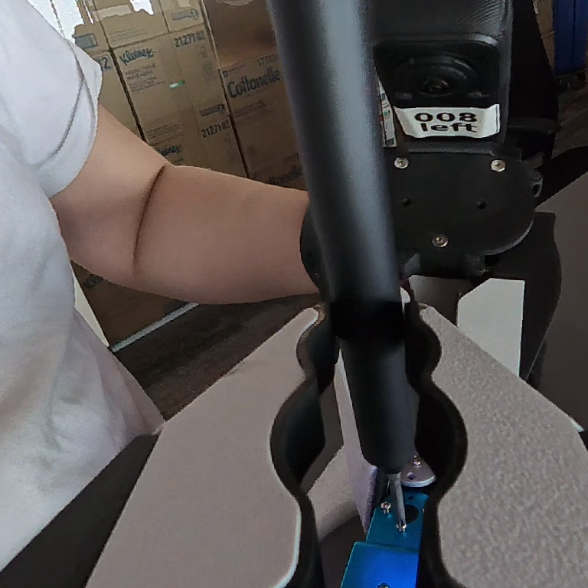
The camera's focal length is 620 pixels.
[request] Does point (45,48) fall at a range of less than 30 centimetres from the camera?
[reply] No
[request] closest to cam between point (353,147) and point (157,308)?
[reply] point (353,147)
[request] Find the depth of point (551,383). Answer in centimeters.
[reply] 30.8
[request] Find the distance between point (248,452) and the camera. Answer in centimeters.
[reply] 9.1
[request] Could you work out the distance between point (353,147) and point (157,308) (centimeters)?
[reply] 257.7
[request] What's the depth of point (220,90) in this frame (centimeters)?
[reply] 270.7
